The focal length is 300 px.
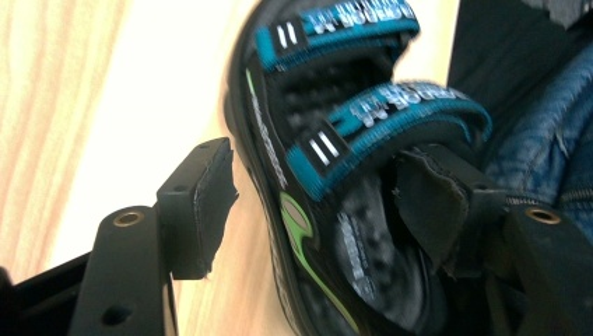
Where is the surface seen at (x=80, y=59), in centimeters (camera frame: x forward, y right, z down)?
(15.9, -11.4, -5.8)

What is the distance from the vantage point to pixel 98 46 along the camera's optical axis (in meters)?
0.161

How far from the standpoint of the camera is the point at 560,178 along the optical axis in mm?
211

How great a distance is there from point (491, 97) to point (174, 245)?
0.918 ft

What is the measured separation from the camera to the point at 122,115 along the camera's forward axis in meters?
0.159

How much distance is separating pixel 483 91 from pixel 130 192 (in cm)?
27.6

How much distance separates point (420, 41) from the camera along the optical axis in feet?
0.622

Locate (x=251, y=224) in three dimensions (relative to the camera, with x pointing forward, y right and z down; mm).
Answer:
(161, -24, 30)

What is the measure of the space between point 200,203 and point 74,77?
0.135 meters

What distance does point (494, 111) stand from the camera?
25.8 cm

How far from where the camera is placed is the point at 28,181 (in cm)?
14.8

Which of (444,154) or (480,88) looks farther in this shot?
(480,88)

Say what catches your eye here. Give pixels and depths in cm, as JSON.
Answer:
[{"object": "sandal", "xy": [350, 174], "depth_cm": 10.5}, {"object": "denim sleeve", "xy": [546, 140], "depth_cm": 22.4}]

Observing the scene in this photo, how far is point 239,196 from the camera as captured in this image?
0.531 ft

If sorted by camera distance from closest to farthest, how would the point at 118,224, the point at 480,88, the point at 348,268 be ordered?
1. the point at 118,224
2. the point at 348,268
3. the point at 480,88

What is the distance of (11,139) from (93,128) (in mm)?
37

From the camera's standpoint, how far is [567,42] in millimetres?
263

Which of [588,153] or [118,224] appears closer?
[118,224]
